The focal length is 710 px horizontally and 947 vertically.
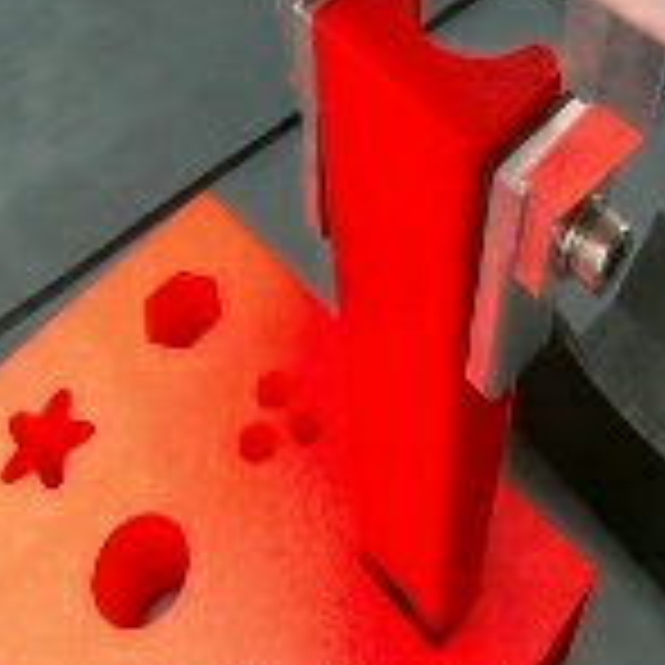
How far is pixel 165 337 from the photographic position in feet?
1.113

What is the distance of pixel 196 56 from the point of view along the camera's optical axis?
1.411 ft

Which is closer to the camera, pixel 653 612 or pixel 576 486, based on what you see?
pixel 653 612

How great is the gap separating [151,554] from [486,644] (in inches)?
5.38

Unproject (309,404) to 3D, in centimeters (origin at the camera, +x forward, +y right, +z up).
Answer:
(29.1, -0.9, -2.3)

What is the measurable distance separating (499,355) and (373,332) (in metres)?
0.039

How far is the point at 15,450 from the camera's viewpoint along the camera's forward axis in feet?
0.967

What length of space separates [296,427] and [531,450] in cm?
11.5

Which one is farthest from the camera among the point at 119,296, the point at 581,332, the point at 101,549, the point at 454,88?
the point at 581,332

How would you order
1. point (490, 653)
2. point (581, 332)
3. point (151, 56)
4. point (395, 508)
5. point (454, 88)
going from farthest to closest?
point (151, 56) > point (581, 332) > point (490, 653) > point (395, 508) > point (454, 88)

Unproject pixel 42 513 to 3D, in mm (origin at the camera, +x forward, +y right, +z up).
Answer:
(278, -112, -53)

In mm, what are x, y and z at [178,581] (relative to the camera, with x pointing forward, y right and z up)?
(298, -65, -79)

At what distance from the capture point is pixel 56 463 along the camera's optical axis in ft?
0.995

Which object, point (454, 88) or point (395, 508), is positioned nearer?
point (454, 88)

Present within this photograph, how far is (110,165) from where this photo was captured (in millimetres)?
414

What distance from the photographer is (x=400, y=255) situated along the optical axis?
0.145m

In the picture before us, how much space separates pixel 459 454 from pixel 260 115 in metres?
0.314

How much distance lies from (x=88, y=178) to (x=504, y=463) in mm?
256

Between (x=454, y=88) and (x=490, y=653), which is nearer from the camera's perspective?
(x=454, y=88)

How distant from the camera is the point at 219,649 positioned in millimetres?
243

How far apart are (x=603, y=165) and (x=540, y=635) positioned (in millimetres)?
159

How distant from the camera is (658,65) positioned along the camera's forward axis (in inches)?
4.08

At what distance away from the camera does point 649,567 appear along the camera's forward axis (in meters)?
0.291
